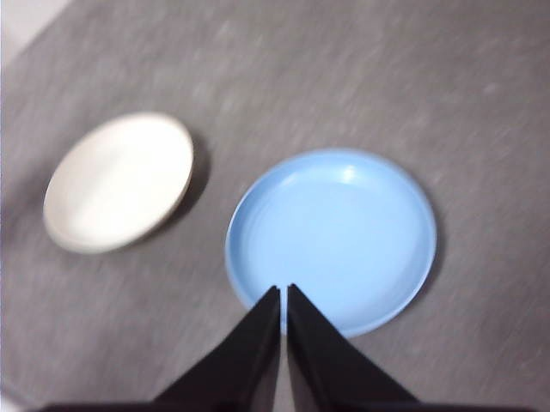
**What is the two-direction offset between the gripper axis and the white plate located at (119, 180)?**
Left 0.209 m and down 0.080 m

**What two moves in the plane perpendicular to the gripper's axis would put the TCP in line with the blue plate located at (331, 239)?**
Right 0.050 m and down 0.103 m

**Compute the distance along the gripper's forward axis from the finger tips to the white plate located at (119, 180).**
0.375 m

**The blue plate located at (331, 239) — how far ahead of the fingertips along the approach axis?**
0.248 m

